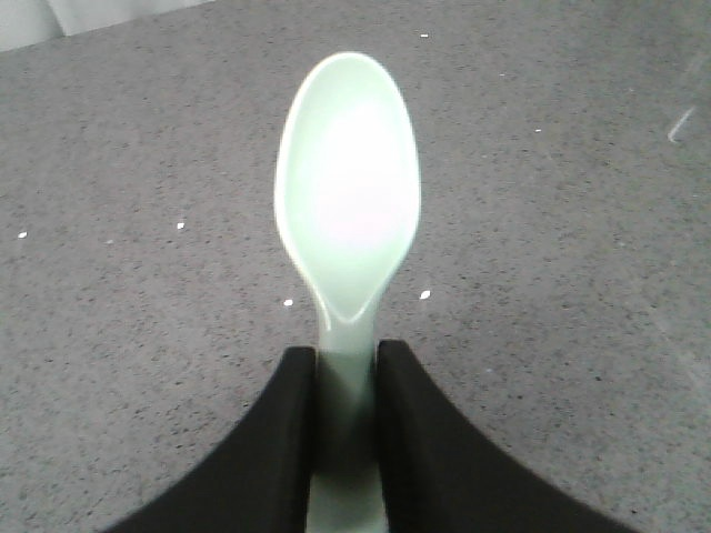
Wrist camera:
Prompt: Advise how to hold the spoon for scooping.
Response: Grip it firmly by the handle.

Prompt: Camera-to-surface at column 200, row 431 range (centimeters)?
Response: Approx. 38 centimetres

Prompt: Out of the surface at column 294, row 496 and the surface at column 97, row 356, which one is the farther away?
Response: The surface at column 97, row 356

Prompt: Quick one: depth of the counter at column 134, row 177 (centimeters)?
Response: Approx. 48 centimetres

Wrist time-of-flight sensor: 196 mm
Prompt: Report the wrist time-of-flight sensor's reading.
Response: 196 mm

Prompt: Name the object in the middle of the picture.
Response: A pale green spoon.

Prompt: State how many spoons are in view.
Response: There is one spoon.

Prompt: Is the pale mint-green spoon at column 346, row 189 located more distant from the camera compared to the surface at column 50, row 448?
Response: No

